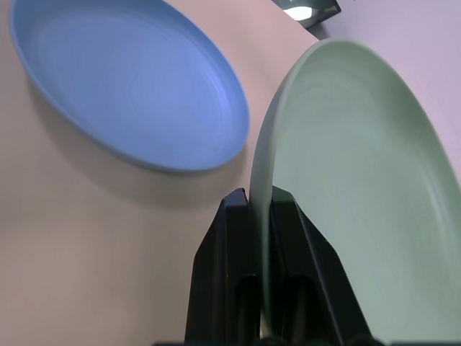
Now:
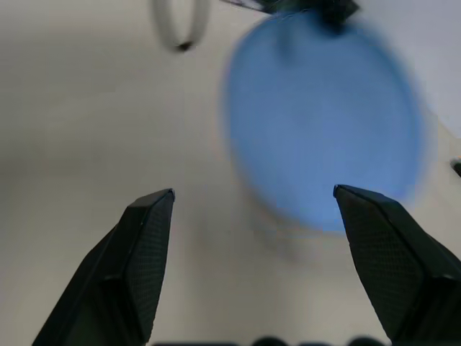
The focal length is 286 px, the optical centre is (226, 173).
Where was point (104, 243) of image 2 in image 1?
on the gripper
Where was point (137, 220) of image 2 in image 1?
on the gripper
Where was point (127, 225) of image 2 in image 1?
on the gripper
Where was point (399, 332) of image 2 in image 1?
on the gripper
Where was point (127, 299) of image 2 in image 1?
on the gripper
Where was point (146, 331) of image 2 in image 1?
on the gripper
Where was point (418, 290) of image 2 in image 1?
on the gripper
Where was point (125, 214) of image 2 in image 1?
on the gripper
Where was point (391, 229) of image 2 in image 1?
on the gripper
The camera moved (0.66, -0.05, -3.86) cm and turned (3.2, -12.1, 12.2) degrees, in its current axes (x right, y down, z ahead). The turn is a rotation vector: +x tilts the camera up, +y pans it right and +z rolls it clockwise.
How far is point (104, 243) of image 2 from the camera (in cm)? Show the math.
Match in image 1: it moves with the camera, so can't triangulate
Estimated depth ≈ 6.8 cm
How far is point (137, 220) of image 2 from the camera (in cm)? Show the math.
Match in image 1: it moves with the camera, so can't triangulate
Estimated depth ≈ 7.3 cm
